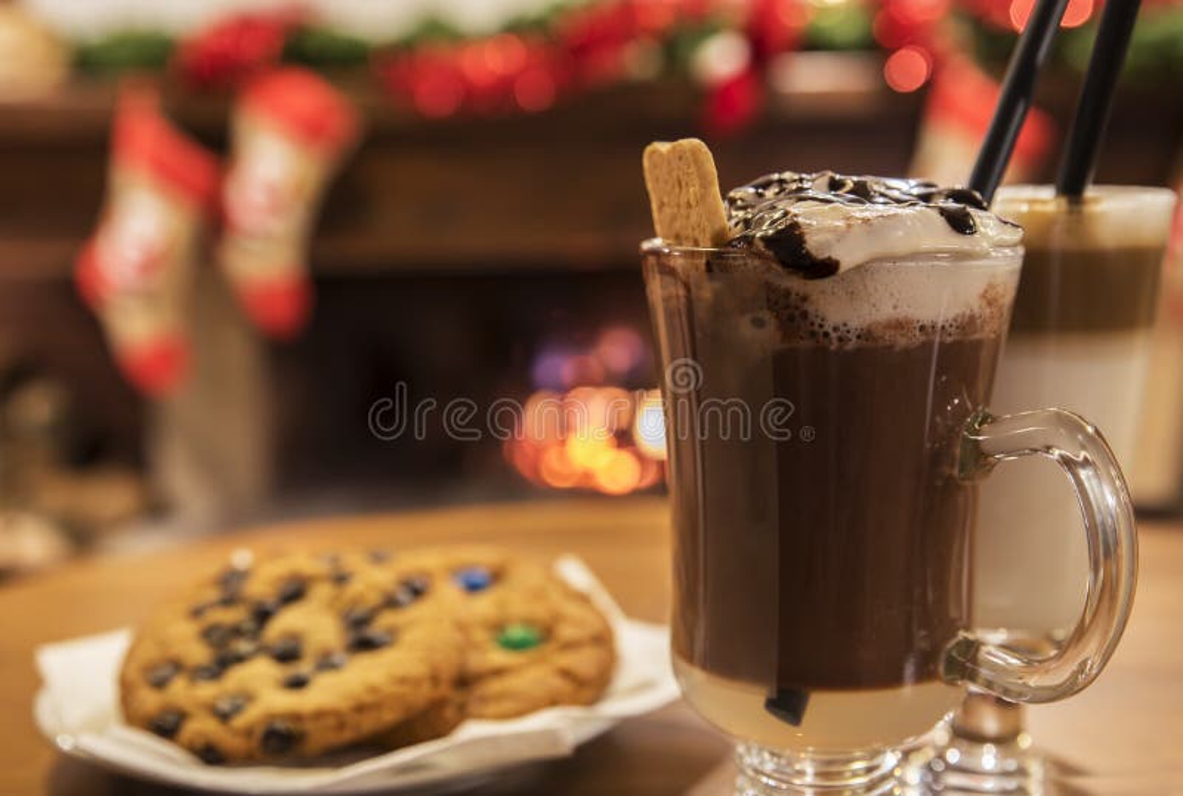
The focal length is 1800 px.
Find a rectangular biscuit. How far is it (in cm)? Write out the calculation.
Position in the image: (685, 193)
Edges: (667, 142), (703, 246)
Size in the image = √((703 - 667)² + (246 - 142)²) = 110 px
Actual size ≈ 2.5 cm
Depth = focal length · actual size / size in the image = 1800 · 2.5 / 110 = 40.9 cm
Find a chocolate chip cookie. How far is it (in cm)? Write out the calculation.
Position in the image: (297, 656)
Edges: (120, 685), (463, 632)
Size in the image = √((463 - 120)² + (685 - 632)²) = 347 px
Actual size ≈ 8.7 cm
Depth = focal length · actual size / size in the image = 1800 · 8.7 / 347 = 45.1 cm
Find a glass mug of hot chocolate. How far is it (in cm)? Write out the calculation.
Position in the image: (851, 471)
Edges: (824, 173), (882, 790)
Size in the image = √((882 - 824)² + (790 - 173)²) = 620 px
Actual size ≈ 14.3 cm
Depth = focal length · actual size / size in the image = 1800 · 14.3 / 620 = 41.5 cm
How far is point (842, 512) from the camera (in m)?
0.41
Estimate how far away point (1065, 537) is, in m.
0.45
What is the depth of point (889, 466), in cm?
41.4
